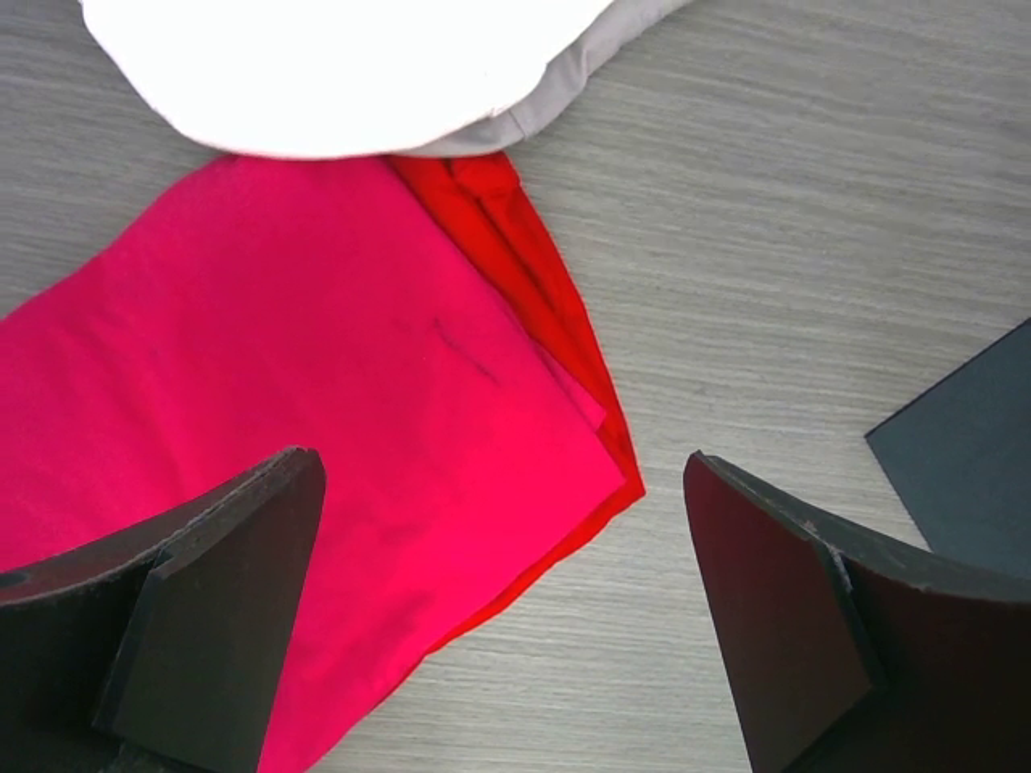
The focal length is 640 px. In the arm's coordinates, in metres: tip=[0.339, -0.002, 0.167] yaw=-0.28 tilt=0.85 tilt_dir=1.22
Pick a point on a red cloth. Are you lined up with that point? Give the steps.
Red cloth: pixel (290, 371)
Going straight down, the gripper lands at: (480, 422)
Gap right in the picture ≈ -0.080 m
Gap up in the picture ≈ 0.022 m
Picture right, in the arm's axes = (cos(yaw), sin(yaw)) = (cos(-0.28), sin(-0.28)) = (0.961, -0.276)
Picture up, in the arm's axes = (-sin(yaw), cos(yaw)) = (0.276, 0.961)
Move = gap right * picture right + gap up * picture up = -0.080 * (0.961, -0.276) + 0.022 * (0.276, 0.961) = (-0.071, 0.043) m
New position = tip + move = (0.339, -0.002) + (-0.071, 0.043) = (0.268, 0.041) m
Distance to move = sqrt((-0.071)^2 + 0.043^2) = 0.083 m
Lined up (within 0.02 m)? 0.083 >= 0.02, so no
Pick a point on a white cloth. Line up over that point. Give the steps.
White cloth: pixel (339, 65)
Going straight down, the gripper lands at: (480, 422)
Gap right in the picture ≈ -0.058 m
Gap up in the picture ≈ 0.145 m
Picture right, in the arm's axes = (cos(yaw), sin(yaw)) = (cos(-0.28), sin(-0.28)) = (0.961, -0.276)
Picture up, in the arm's axes = (-sin(yaw), cos(yaw)) = (0.276, 0.961)
Move = gap right * picture right + gap up * picture up = -0.058 * (0.961, -0.276) + 0.145 * (0.276, 0.961) = (-0.016, 0.155) m
New position = tip + move = (0.339, -0.002) + (-0.016, 0.155) = (0.323, 0.153) m
Distance to move = sqrt((-0.016)^2 + 0.155^2) = 0.156 m
Lined up before moving (within 0.02 m)? 0.156 >= 0.02, so no
